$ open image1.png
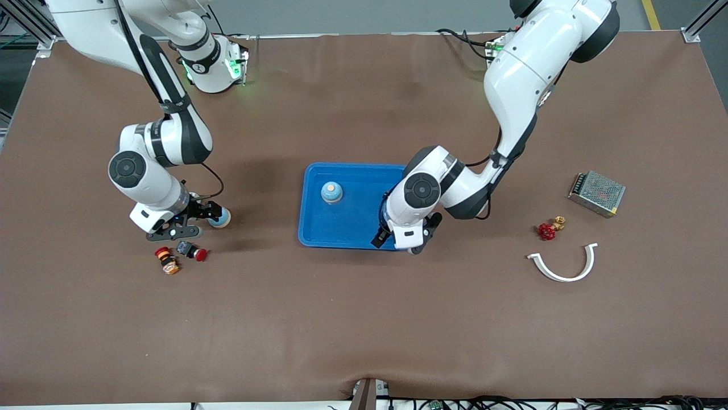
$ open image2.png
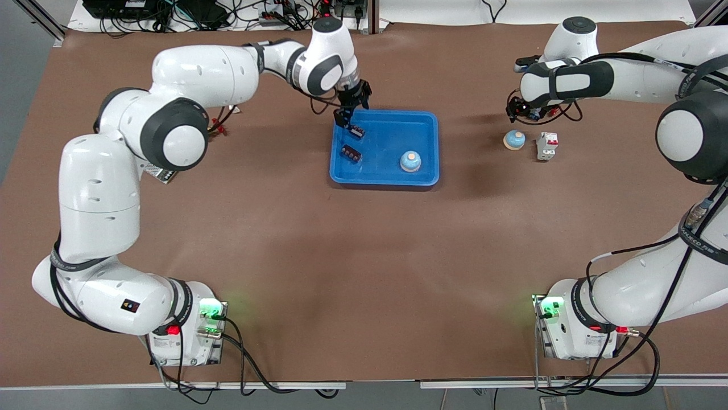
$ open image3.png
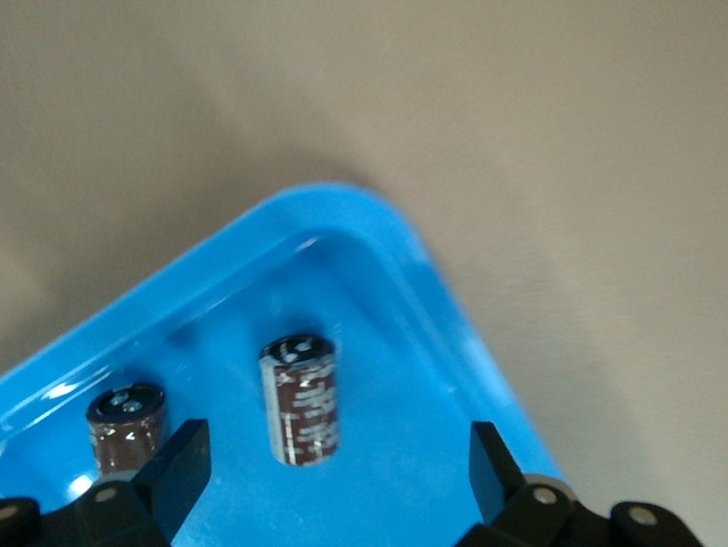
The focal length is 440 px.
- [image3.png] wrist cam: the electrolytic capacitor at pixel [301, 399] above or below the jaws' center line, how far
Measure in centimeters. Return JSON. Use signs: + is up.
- {"up_cm": 1.5}
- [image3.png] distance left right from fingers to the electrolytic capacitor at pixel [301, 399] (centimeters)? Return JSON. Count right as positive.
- {"right_cm": -1.6}
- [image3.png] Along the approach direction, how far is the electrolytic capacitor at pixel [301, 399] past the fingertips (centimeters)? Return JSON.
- {"result_cm": 0.8}
